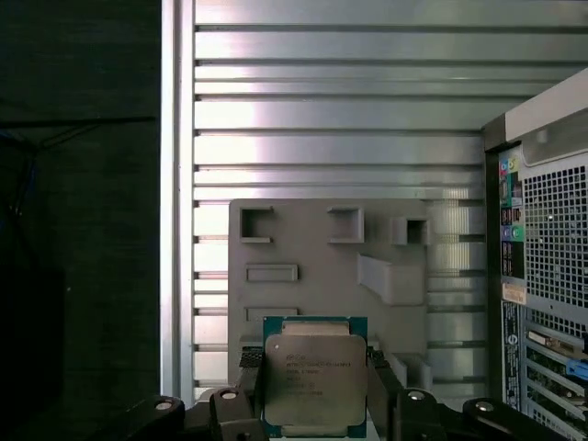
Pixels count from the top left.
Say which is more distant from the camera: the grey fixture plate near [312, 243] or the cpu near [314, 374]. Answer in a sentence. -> Comparing the cpu near [314, 374] and the grey fixture plate near [312, 243], the more distant object is the grey fixture plate.
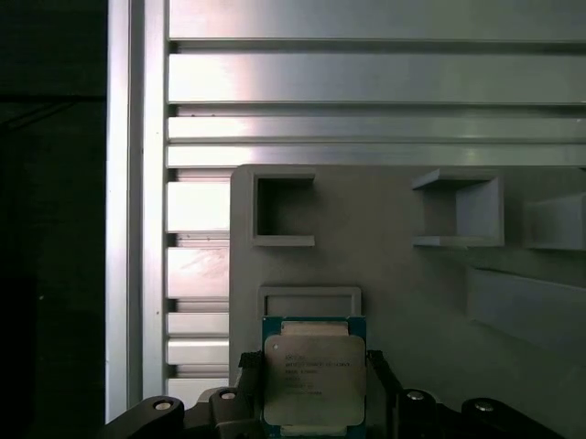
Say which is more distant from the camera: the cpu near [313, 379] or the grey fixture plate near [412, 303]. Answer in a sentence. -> Comparing the grey fixture plate near [412, 303] and the cpu near [313, 379], the more distant object is the grey fixture plate.
